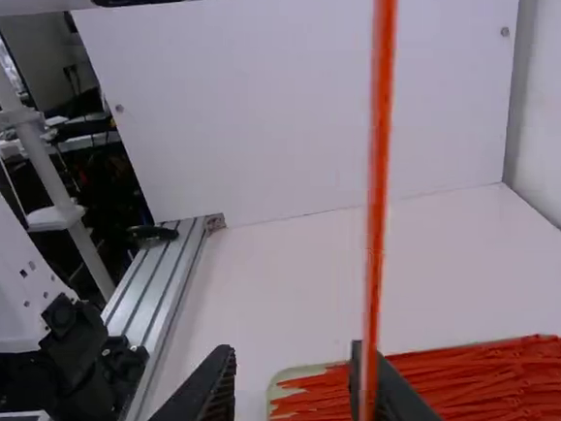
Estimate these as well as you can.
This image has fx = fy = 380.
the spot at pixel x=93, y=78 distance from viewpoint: 1.765 m
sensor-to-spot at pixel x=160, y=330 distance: 0.558 m
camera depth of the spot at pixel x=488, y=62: 0.698 m
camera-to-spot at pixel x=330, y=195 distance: 0.819 m
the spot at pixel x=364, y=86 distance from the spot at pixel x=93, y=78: 1.501 m
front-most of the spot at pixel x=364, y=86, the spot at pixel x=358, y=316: The spot at pixel x=358, y=316
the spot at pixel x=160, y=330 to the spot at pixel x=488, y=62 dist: 0.736 m
